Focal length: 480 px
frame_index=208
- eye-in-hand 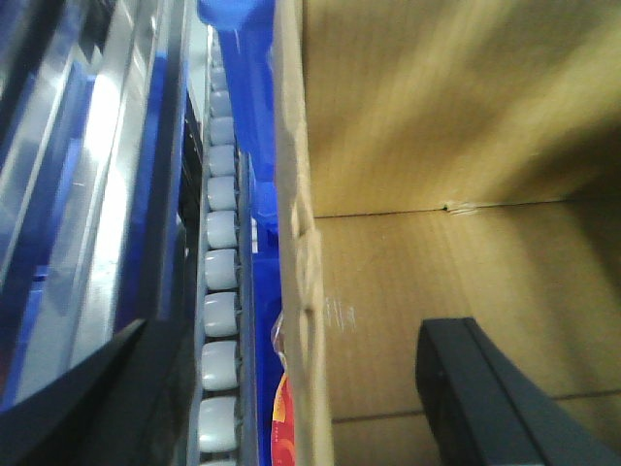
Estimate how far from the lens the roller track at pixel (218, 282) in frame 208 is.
0.347 metres
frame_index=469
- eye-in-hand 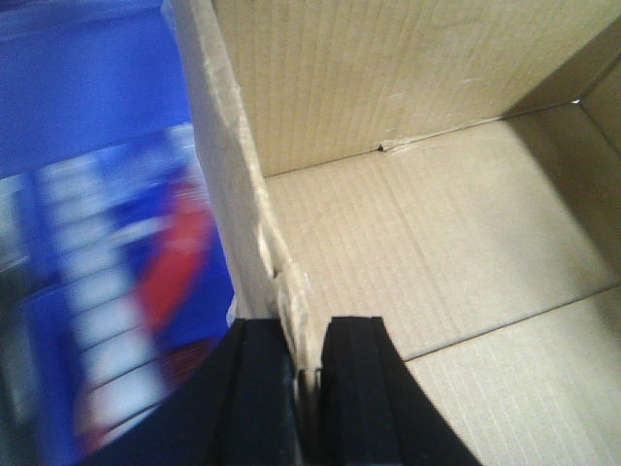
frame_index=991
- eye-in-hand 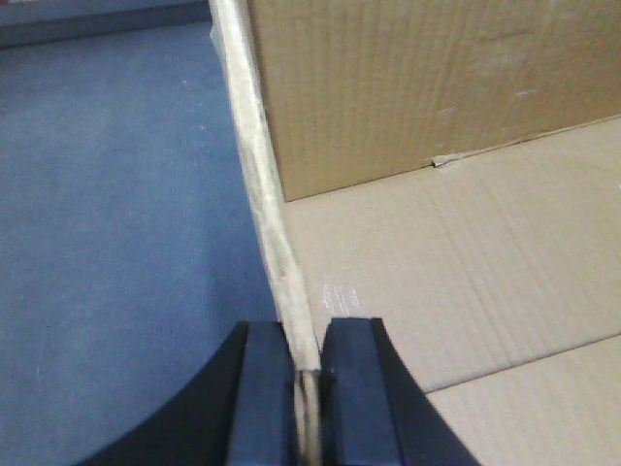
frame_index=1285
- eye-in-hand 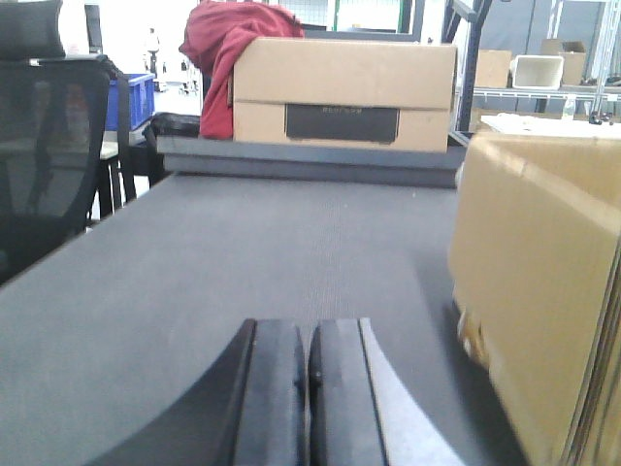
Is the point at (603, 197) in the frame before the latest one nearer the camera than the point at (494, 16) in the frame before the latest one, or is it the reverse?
the point at (494, 16) in the frame before the latest one
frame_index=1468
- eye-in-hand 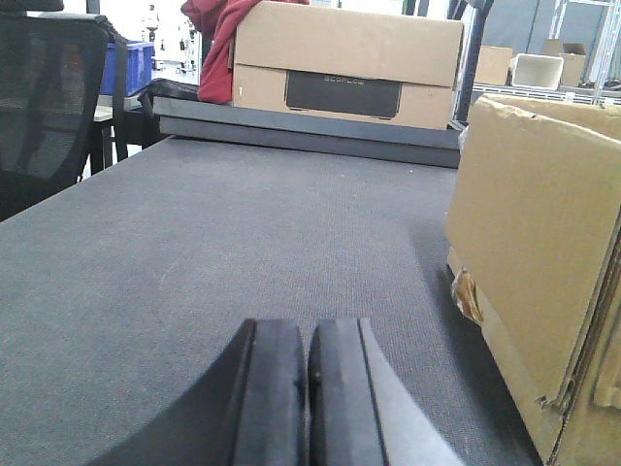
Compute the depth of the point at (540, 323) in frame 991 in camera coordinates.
0.287 metres
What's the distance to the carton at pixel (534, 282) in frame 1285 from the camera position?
0.328 metres
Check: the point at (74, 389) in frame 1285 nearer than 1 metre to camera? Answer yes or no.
yes
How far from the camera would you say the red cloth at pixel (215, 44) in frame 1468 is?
0.978 metres
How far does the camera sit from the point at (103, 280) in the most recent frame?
0.448 metres
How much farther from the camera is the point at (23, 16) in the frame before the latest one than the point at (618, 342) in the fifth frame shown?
0.797 metres
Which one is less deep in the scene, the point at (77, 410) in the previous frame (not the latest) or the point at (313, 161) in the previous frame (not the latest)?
the point at (77, 410) in the previous frame (not the latest)
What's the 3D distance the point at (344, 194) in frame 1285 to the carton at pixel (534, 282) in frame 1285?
0.616 metres
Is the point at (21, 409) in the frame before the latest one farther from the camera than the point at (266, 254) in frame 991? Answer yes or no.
yes
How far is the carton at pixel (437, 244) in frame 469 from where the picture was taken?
0.327 metres
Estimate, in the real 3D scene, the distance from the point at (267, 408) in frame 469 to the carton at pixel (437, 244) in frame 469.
0.270 metres
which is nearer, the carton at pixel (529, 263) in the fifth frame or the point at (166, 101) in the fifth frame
the carton at pixel (529, 263) in the fifth frame
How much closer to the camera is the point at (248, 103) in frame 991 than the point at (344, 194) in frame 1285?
0.822 metres
